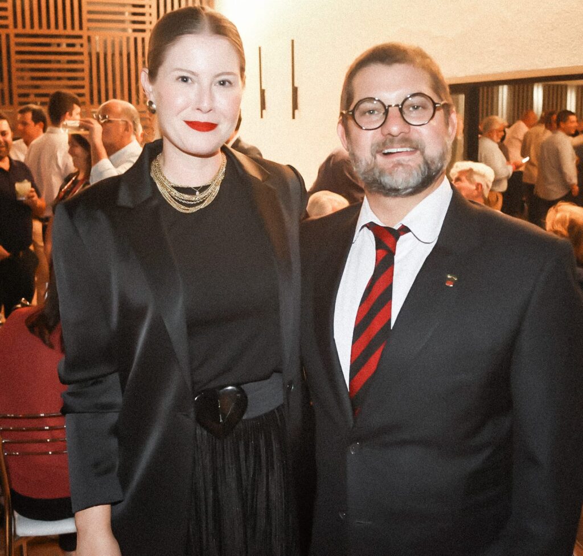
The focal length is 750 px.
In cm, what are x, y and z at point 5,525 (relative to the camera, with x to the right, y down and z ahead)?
(-91, 79, 239)

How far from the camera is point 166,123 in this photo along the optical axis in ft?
5.29

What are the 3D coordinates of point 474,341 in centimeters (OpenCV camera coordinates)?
(35, 12, 143)

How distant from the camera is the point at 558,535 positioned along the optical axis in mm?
1462

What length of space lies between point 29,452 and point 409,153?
1.61m

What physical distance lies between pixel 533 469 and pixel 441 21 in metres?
4.44

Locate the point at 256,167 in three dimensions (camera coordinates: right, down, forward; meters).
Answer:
(-0.08, -0.26, 1.79)

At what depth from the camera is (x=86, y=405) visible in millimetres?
1612

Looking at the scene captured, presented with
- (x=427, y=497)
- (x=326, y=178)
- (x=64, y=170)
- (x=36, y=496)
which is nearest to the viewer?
(x=427, y=497)

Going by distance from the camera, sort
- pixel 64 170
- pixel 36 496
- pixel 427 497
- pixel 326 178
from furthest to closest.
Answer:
pixel 64 170 > pixel 326 178 > pixel 36 496 > pixel 427 497

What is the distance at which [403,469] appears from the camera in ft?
4.91

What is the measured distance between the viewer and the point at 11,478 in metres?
2.47

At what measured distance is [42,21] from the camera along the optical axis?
9312 mm

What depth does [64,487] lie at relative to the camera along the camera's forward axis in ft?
7.93

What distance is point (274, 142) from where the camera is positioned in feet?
26.8

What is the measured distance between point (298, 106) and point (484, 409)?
20.9ft

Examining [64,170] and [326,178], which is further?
[64,170]

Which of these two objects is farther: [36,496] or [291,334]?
[36,496]

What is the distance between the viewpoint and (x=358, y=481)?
4.99ft

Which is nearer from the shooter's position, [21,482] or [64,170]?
[21,482]

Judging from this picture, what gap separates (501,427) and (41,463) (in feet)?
5.11

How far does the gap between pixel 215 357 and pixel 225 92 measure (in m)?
0.57

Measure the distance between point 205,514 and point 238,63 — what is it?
101cm
